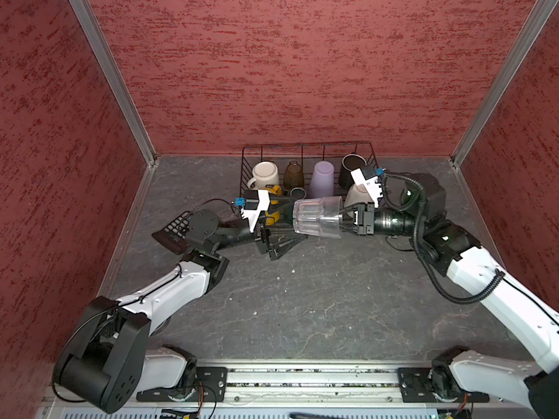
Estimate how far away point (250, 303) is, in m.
0.88
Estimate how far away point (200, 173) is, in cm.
119.1
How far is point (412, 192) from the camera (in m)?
0.57
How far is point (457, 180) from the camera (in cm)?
121.1
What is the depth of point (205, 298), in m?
0.89
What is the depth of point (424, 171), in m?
1.21
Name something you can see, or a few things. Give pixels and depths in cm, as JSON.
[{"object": "white mug red inside", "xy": [264, 174], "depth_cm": 104.6}, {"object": "olive green glass cup", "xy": [293, 175], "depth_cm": 105.4}]
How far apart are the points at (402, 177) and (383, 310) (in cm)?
49.7
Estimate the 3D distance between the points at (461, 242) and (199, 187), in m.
0.85
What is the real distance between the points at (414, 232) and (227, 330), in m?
0.55
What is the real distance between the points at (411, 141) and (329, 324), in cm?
74.9
